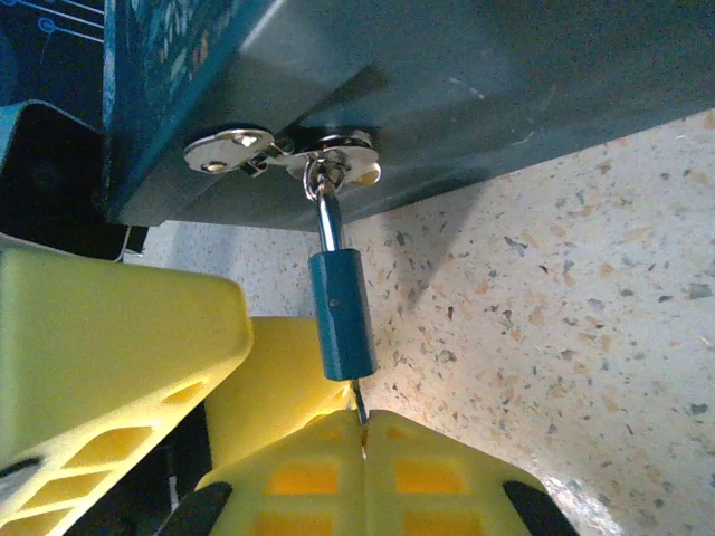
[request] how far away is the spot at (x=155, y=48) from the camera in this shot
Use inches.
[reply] Approximately 3.0 inches.
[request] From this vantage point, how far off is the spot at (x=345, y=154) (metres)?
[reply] Maybe 0.076 metres.
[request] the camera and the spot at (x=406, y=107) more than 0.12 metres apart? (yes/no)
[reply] No.
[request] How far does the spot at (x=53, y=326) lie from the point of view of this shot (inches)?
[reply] Close to 2.5 inches.
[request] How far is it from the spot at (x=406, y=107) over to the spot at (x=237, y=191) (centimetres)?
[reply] ~5.6 centimetres
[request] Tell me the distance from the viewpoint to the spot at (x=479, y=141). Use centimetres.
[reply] Its depth is about 8.2 centimetres.
